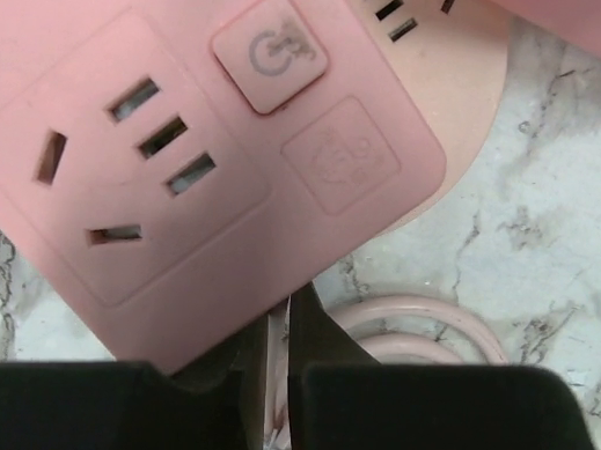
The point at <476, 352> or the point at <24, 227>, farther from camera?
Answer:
point at <476, 352>
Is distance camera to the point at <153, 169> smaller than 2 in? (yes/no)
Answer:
No.
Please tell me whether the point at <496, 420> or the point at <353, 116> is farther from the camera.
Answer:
point at <353, 116>
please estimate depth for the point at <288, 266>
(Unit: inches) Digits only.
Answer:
2.6
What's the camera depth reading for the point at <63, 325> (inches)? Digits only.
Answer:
6.7
